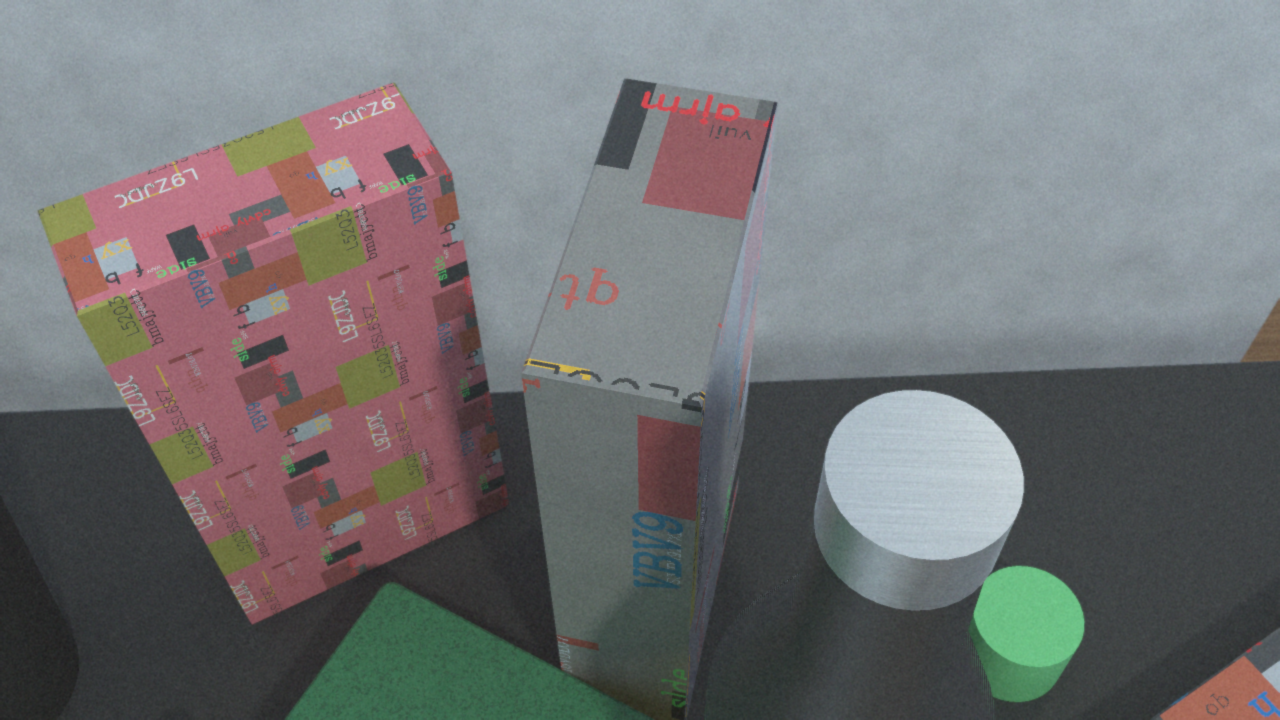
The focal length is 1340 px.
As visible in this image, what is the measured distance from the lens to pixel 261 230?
319 millimetres

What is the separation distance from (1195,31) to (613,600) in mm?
602

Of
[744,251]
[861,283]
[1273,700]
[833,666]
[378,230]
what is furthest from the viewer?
[861,283]

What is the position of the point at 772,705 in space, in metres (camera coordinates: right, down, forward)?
(0.025, 0.065, 0.253)

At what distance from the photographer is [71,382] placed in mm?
1017

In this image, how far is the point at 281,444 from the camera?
37.6 cm

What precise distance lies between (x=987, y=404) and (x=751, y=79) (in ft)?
1.200

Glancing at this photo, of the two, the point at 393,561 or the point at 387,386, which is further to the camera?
the point at 393,561

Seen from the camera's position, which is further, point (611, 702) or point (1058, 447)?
point (1058, 447)

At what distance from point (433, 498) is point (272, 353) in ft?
0.346

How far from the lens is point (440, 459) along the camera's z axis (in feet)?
1.384

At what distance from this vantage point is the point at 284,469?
38.6 centimetres

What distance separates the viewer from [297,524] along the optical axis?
0.409 meters

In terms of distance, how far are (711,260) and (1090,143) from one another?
2.094ft

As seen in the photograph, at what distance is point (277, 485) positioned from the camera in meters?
0.390

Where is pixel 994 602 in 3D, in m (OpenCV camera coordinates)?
(0.109, 0.075, 0.412)

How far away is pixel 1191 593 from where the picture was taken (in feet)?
1.456

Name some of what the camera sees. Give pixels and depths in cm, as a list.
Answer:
- box (649,386): 27.1 cm
